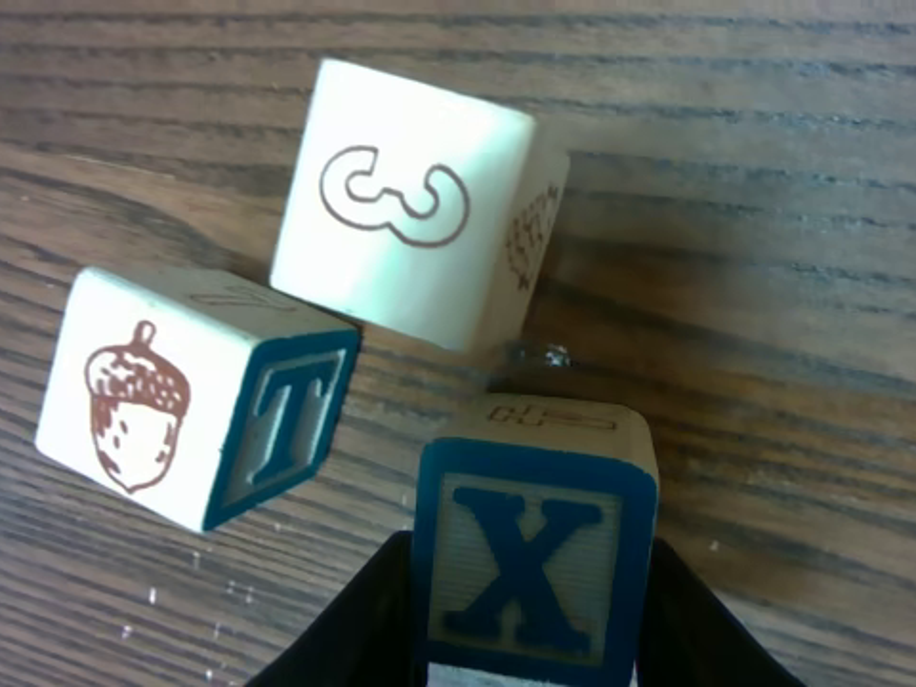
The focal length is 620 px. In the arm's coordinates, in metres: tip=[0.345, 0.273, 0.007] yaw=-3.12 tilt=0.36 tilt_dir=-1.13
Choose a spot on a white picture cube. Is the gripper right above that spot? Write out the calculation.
White picture cube: pixel (537, 493)
Going straight down, the gripper lands at: (544, 568)
Gap right in the image ≈ 0.001 m
Gap up in the image ≈ 0.018 m
Image right, in the arm's axes = (cos(yaw), sin(yaw)) = (cos(-3.12), sin(-3.12)) = (-1.000, -0.022)
Image up, in the arm's axes = (-sin(yaw), cos(yaw)) = (0.022, -1.000)
Move = gap right × image right + gap up × image up = 0.001 × (-1.000, -0.022) + 0.018 × (0.022, -1.000) = (-0.001, -0.018) m
New position = tip + move = (0.345, 0.273) + (-0.001, -0.018) = (0.344, 0.255) m
Distance to move = √((-0.001)² + (-0.018)²) = 0.018 m
Lined up (within 0.02 m)? 0.018 < 0.02, so yes
